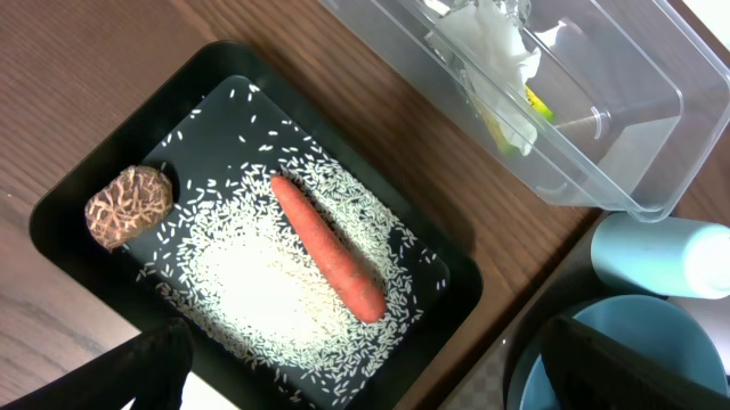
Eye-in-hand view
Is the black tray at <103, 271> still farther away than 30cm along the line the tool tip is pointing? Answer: No
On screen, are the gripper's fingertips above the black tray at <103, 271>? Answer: No
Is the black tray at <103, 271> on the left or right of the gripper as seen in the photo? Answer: Left
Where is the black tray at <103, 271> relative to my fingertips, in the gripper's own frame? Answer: Left 18.8cm / down 8.5cm / forward 14.3cm
